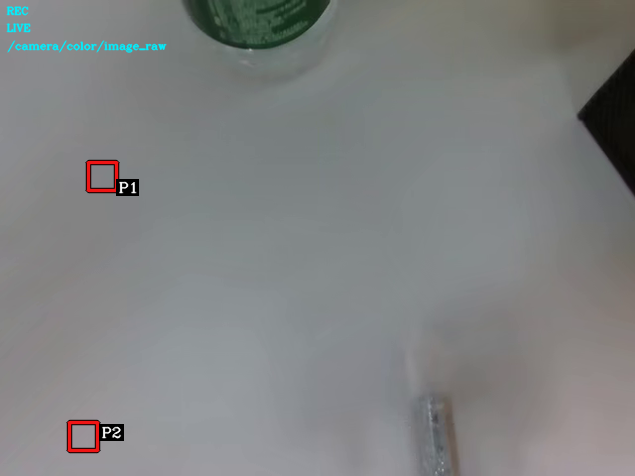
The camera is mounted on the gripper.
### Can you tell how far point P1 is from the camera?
about 24.4 cm

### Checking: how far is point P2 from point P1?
about 10.0 cm

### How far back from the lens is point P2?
about 22.3 cm

